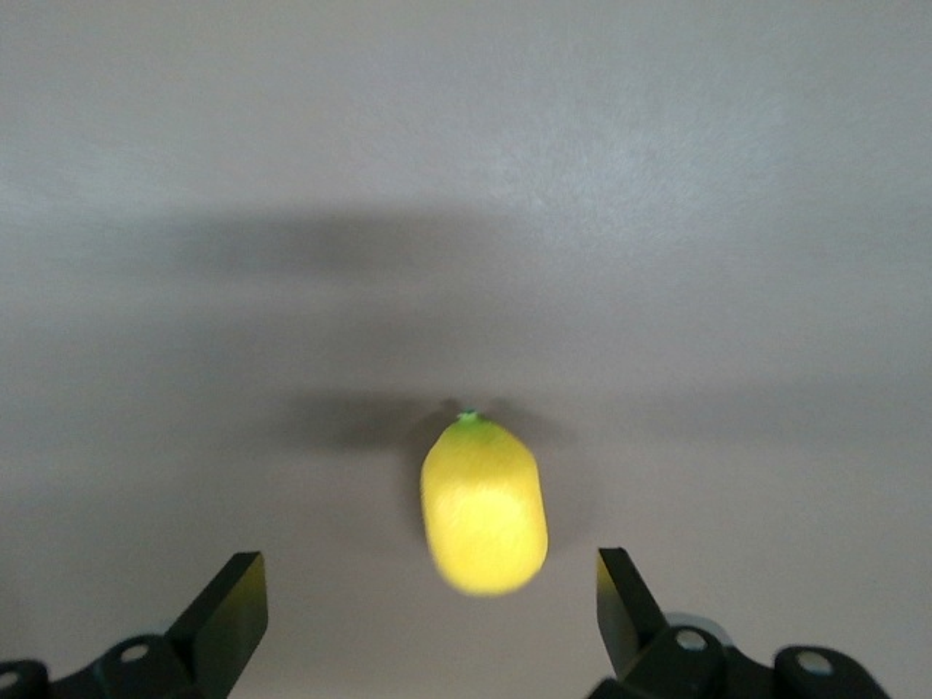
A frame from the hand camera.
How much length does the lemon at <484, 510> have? About 8.6 cm, I think.
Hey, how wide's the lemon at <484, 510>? I'd say 5.6 cm.
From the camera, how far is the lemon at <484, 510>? I'd say 24.5 cm.
